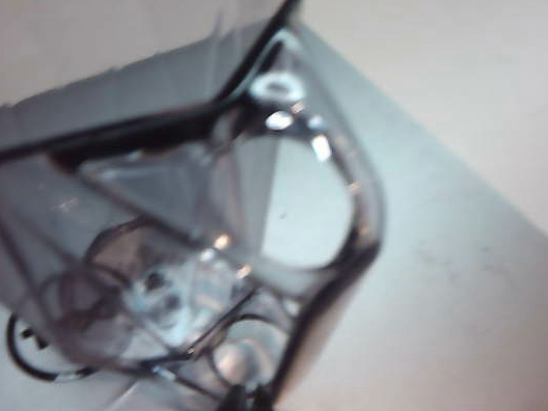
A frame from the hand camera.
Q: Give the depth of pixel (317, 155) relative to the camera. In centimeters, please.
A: 20.2 cm
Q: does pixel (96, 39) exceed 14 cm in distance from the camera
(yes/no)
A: yes
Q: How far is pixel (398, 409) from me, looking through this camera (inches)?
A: 5.6 in
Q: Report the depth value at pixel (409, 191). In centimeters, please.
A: 19.2 cm
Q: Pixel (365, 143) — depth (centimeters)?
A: 20.8 cm
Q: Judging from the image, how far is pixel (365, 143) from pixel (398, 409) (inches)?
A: 4.4 in
